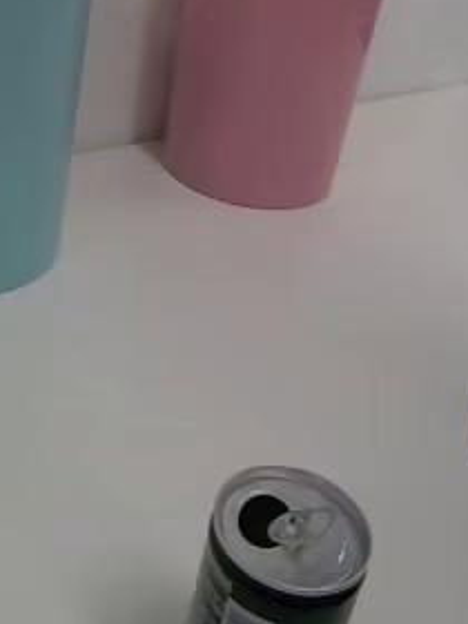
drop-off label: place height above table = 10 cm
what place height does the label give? The label gives a place height of 10 cm.
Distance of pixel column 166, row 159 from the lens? 29.4 inches
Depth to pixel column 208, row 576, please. 12.0 inches
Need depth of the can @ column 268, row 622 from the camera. 11.4 inches
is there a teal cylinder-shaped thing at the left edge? Yes, at the upper left.
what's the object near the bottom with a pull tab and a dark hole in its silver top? An opened drink can.
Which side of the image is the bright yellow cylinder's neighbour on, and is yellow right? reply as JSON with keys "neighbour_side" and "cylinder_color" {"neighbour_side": "left", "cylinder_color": "pink, not yellow"}
